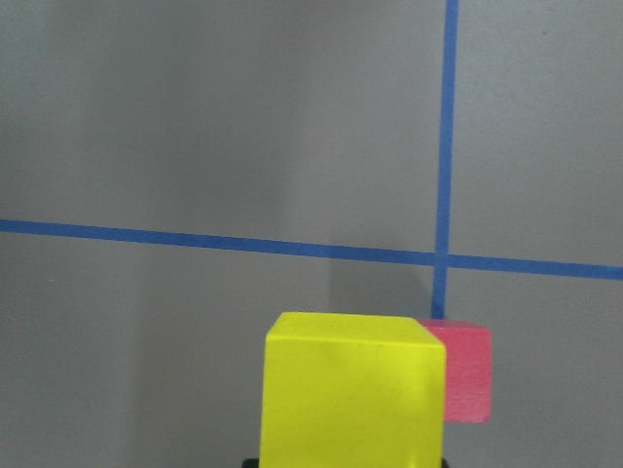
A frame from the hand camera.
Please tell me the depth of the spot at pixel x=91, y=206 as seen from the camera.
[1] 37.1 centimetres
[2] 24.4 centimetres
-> 1
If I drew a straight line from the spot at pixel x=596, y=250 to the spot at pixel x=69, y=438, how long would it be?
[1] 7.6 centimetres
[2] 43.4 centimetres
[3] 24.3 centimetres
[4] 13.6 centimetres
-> 2
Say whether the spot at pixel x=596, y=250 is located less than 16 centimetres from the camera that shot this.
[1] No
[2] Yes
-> 1
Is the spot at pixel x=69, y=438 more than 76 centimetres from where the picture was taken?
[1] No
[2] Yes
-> 1
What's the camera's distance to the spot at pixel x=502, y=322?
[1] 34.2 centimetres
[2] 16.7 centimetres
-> 1
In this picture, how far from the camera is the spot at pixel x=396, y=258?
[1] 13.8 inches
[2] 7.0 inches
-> 1
